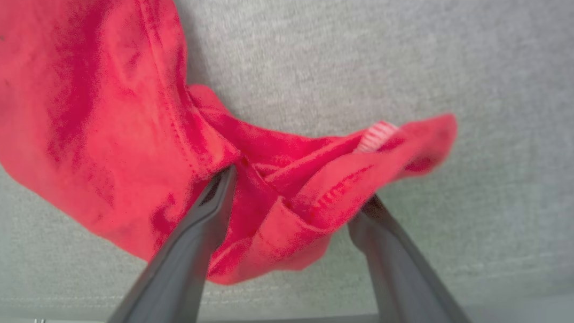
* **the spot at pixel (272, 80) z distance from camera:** 12 centimeters
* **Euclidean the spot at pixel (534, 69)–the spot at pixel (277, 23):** 11 centimeters
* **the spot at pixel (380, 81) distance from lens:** 11 centimeters
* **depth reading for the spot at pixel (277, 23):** 12 centimeters
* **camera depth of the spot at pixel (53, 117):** 14 centimeters
